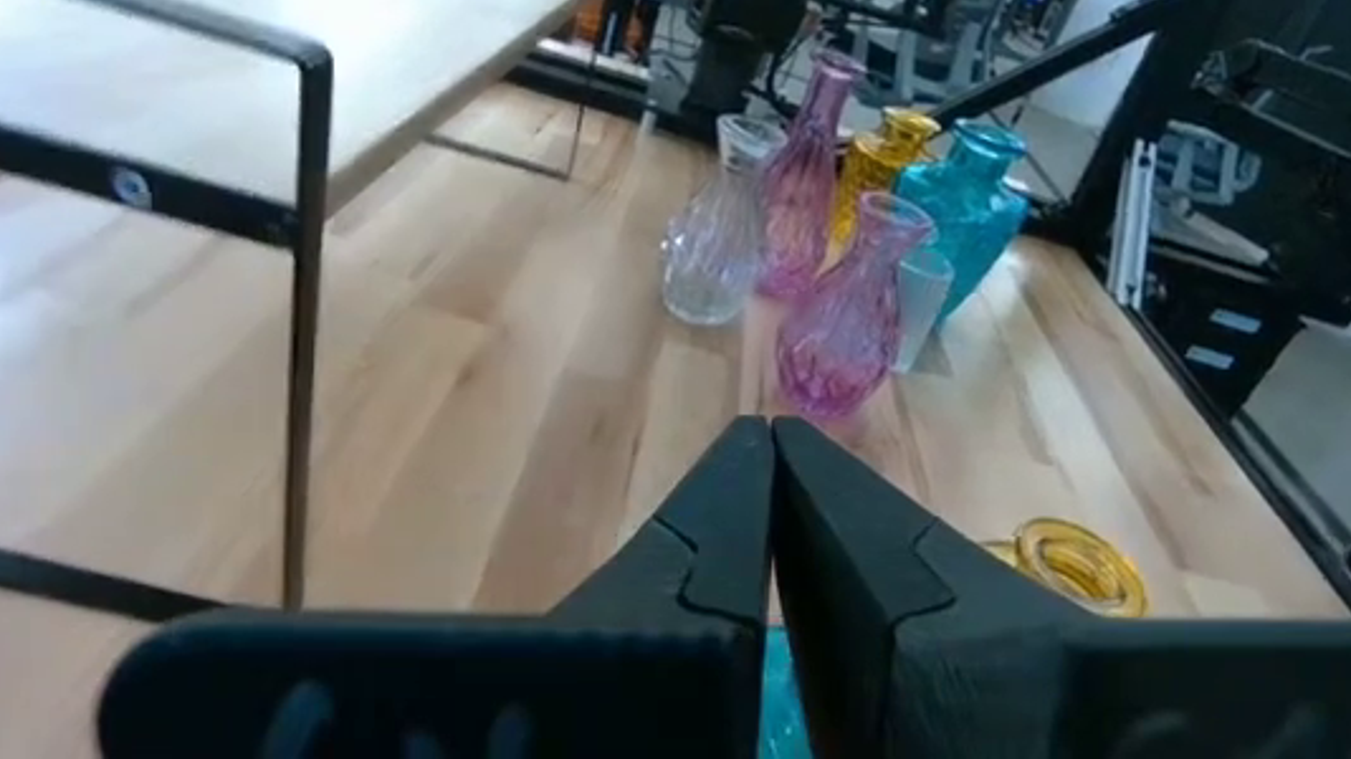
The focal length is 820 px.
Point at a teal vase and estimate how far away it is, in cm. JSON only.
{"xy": [960, 191], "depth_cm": 50.2}
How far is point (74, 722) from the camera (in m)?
0.209
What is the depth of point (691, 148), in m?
0.726
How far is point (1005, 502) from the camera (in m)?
0.403
